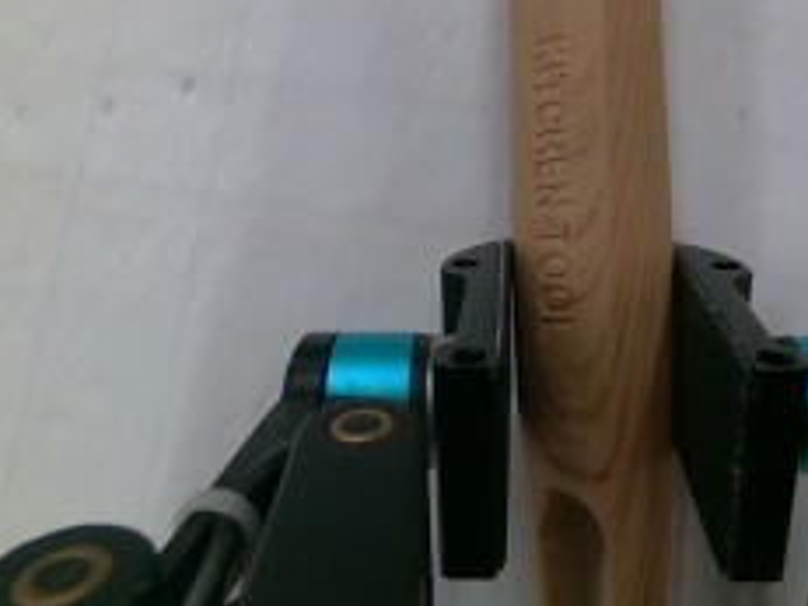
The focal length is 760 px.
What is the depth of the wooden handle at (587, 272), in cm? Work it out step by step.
True span ~ 1.8 cm
Opposite edges: (515, 274), (669, 271)
Span in pixels = sqrt((669 - 515)**2 + (274 - 271)**2) = 154 px
Distance = focal length * true span / span in pixels = 760 * 1.8 / 154 = 8.9 cm
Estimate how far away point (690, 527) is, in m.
0.102
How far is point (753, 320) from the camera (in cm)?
7.9
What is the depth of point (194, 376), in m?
0.121
